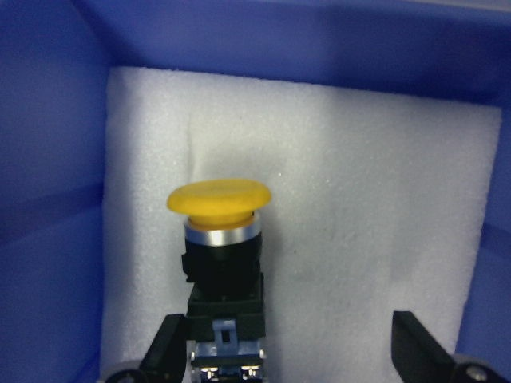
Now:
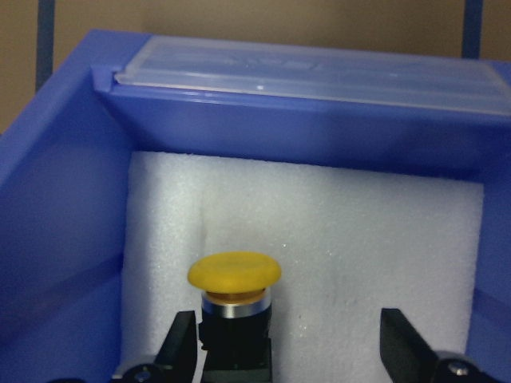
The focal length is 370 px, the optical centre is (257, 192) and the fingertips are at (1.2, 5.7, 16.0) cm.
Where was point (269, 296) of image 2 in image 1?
[259, 223]
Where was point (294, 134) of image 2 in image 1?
[293, 42]
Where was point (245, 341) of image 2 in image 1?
[233, 271]
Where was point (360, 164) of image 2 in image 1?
[366, 84]
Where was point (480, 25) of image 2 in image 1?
out of view
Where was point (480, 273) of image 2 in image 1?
[491, 206]
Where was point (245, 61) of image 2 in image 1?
out of view
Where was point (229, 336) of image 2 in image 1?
[215, 266]
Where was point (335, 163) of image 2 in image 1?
[339, 82]
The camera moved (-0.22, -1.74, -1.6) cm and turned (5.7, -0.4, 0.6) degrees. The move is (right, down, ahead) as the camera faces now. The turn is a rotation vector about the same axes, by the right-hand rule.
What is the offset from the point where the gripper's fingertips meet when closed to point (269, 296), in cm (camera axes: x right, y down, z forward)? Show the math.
In image 1: (259, 223)
Lens distortion: small
Corrected for the turn = (259, 223) rotated by (-5.7, 0.4, -0.6) degrees = (262, 260)
Parallax in y = 260 - 296 = -36 px
Pixels from centre = 260 - 192 = 68 px
Depth = (focal length * move down - pixels from centre * move ahead) / parallax = (370 * (-1.74) - 68 * (-1.6)) / (-36) = (-643.8 - (-108.8)) / (-36) = -535 / (-36) = 14.9 cm
Right of the camera = (x - centre x) * depth / focal length = (269 - 257) * 14.9 / 370 = 0.5 cm
Down from the camera = (y - centre y) * depth / focal length = (296 - 192) * 14.9 / 370 = 4.2 cm
Offset = (right, down, depth) - fingertips = (0.5, 4.2, 14.9) - (1.2, 5.7, 16.0) = (-0.7, -1.5, -1.1) cm
Would closing now pinch that exact spot? maybe
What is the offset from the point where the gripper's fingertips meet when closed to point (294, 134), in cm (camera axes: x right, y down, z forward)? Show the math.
In image 1: (293, 42)
Lens distortion: small
Corrected for the turn = (293, 42) rotated by (-5.7, 0.4, -0.6) degrees = (293, 83)
Parallax in y = 83 - 134 = -51 px
Pixels from centre = 83 - 192 = -109 px
Depth = (focal length * move down - pixels from centre * move ahead) / parallax = (370 * (-1.74) - (-109) * (-1.6)) / (-51) = (-643.8 - 174.4) / (-51) = -818.2 / (-51) = 16.0 cm
Right of the camera = (x - centre x) * depth / focal length = (294 - 257) * 16.0 / 370 = 1.6 cm
Down from the camera = (y - centre y) * depth / focal length = (134 - 192) * 16.0 / 370 = -2.5 cm
Offset = (right, down, depth) - fingertips = (1.6, -2.5, 16.0) - (1.2, 5.7, 16.0) = (0.4, -8.2, 0.0) cm
Would closing now pinch that exact spot? no
